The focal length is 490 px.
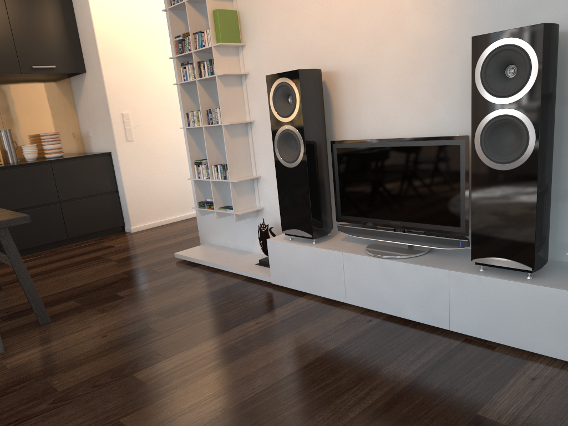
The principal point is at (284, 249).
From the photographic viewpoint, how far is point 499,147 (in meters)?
2.04

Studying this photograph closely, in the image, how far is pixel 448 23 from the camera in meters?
2.35

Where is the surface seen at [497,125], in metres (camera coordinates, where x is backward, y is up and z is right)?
(-2.01, 0.51, 0.87)

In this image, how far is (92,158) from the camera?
5.20 meters

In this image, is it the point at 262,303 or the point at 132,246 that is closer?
the point at 262,303

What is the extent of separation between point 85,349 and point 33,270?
2.04m

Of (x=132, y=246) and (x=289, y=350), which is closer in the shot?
(x=289, y=350)

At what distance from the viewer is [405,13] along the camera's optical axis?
2.49 meters

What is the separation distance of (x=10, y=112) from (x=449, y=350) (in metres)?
5.10

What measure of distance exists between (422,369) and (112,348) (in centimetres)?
158

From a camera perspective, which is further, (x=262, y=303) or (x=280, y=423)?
(x=262, y=303)

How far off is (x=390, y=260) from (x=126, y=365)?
142 centimetres

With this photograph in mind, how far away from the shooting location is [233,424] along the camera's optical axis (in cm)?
186

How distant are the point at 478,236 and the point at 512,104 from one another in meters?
0.57

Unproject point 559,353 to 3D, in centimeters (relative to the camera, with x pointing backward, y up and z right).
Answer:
(-202, -42, 113)

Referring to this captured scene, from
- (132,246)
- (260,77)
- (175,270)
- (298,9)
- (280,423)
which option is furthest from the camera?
(132,246)

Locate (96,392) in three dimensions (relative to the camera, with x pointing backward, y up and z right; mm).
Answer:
(-2184, -635, -833)

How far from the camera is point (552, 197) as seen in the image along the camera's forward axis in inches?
87.1

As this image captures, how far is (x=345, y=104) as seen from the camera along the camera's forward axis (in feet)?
9.53

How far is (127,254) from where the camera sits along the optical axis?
177 inches

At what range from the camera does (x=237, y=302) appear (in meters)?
3.08

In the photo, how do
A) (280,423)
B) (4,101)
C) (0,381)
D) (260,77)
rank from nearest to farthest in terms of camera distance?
(280,423) → (0,381) → (260,77) → (4,101)

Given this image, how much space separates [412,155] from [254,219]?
1636mm
